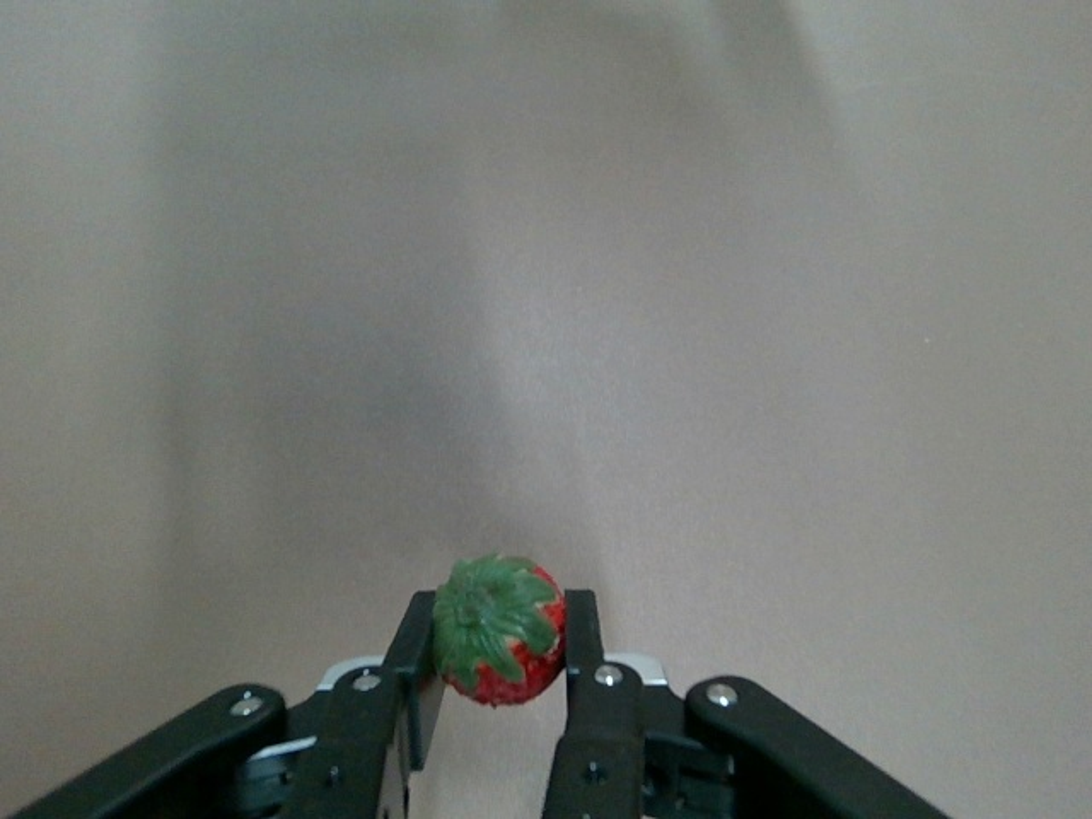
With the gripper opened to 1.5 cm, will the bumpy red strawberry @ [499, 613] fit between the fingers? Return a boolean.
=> False
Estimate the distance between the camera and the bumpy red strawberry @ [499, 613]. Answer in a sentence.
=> That's 13.1 cm.
